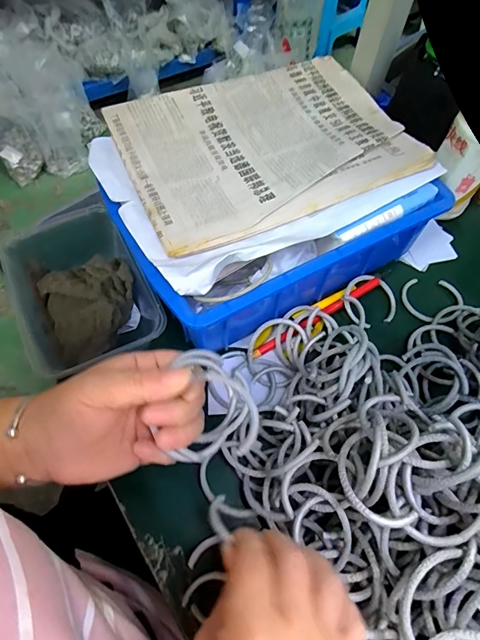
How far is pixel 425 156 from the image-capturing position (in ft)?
1.192

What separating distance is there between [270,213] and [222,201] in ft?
0.151

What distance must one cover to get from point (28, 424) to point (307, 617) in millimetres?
187

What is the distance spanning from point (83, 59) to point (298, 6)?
855 millimetres

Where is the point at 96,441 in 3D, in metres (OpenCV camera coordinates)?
(-0.087, 0.074, 0.229)

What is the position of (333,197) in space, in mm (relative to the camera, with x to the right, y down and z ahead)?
(85, -111, 344)

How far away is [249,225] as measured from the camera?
32.8 cm

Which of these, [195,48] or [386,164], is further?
[195,48]

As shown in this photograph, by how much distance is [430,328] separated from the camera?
0.390m

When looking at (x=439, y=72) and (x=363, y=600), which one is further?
(x=439, y=72)

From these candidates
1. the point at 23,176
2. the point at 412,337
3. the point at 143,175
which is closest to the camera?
the point at 143,175

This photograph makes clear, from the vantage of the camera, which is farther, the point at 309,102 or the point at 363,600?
the point at 309,102

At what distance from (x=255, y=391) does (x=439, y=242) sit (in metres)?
0.293

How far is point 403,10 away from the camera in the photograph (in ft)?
1.194

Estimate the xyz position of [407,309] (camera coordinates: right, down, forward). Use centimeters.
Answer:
(18.1, -1.2, 40.7)

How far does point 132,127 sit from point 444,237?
37.3 cm

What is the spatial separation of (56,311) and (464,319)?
1.331 feet

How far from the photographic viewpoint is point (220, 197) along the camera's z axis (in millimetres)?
344

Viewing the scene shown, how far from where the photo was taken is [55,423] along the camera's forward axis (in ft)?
0.713

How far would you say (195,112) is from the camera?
0.387m

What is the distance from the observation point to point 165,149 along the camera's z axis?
36.5cm

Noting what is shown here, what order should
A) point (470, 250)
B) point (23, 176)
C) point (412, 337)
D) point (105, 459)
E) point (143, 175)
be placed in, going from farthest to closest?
point (23, 176) → point (470, 250) → point (412, 337) → point (143, 175) → point (105, 459)

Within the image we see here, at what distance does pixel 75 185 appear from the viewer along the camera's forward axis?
150.5 cm
